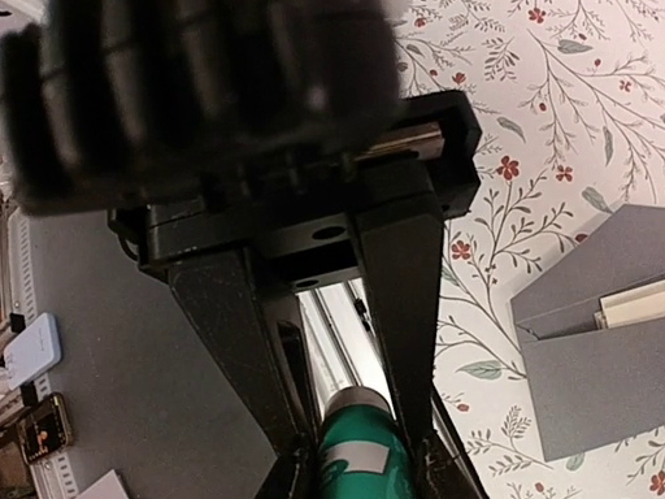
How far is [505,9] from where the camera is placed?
359 millimetres

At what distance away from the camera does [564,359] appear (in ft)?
0.917

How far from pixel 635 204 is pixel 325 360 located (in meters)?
0.277

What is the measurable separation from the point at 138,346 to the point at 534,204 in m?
0.414

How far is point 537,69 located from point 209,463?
1.541 feet

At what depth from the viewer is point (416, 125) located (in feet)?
0.354

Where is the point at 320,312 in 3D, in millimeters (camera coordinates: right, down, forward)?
(-10, 53, 369)

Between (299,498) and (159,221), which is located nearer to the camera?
(299,498)

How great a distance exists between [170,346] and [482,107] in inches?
14.75

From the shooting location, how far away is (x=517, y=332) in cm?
29.7

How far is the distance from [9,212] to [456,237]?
2.435 ft

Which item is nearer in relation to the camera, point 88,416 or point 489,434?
point 489,434

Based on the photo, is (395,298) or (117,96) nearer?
(117,96)

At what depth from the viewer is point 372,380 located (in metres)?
0.340

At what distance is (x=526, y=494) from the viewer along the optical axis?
0.274 meters

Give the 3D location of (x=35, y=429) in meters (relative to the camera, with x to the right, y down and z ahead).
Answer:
(-0.411, 0.252, 0.487)

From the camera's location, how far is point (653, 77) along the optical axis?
0.291 meters

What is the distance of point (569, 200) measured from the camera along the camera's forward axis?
30.7 cm

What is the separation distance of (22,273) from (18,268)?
1.9cm

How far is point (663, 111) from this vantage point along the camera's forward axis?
28.4cm

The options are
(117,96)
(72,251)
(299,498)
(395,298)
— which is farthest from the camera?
(72,251)

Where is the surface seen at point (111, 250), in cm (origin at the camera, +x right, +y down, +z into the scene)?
(-27.0, 0.4, 49.5)

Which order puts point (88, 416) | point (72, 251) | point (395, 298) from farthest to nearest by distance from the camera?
point (72, 251), point (88, 416), point (395, 298)
